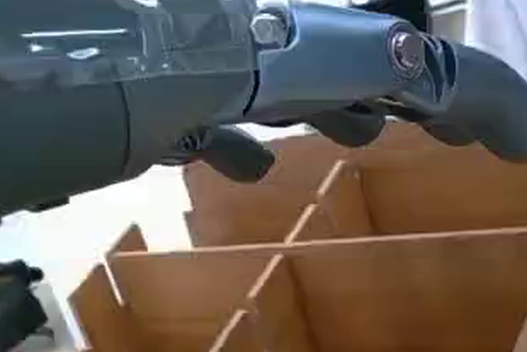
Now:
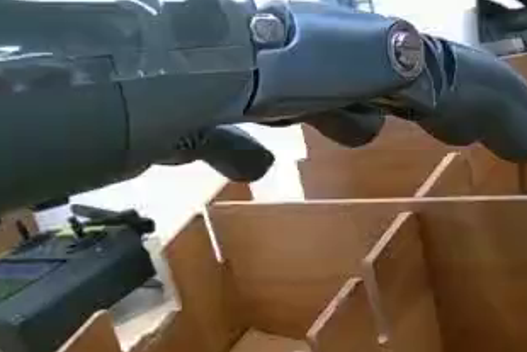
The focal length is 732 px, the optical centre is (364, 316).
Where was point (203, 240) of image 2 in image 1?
[105, 286]
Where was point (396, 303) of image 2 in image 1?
[277, 328]
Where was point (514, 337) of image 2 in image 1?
[371, 348]
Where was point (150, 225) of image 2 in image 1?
[38, 274]
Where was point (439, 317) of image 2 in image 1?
[312, 337]
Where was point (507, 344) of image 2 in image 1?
out of view
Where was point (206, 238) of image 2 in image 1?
[108, 285]
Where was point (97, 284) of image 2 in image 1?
out of view
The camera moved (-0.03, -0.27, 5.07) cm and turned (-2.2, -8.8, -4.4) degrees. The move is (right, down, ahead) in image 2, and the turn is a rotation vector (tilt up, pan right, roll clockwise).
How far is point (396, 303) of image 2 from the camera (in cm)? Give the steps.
Match in image 1: (277, 328)
Lens distortion: small
With the camera's turn undone = (277, 328) rotated by (2.2, 8.8, 4.4) degrees = (390, 298)
Parallax in x = 390 - 396 = -6 px, too small to triangulate
Depth ≈ 19.8 cm
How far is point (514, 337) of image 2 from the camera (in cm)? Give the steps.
Match in image 1: (371, 348)
Lens distortion: small
With the camera's turn undone = (371, 348) rotated by (2.2, 8.8, 4.4) degrees = (483, 325)
Parallax in x = 483 - 514 = -31 px
Pixels from centre = 483 - 364 = 119 px
Depth = (focal length * move right - pixels from centre * move ahead) / parallax = (732 * (-0.03) - 119 * 5.07) / (-31) = (-21.96 - 603.33) / (-31) = -625.29 / (-31) = 20.2 cm
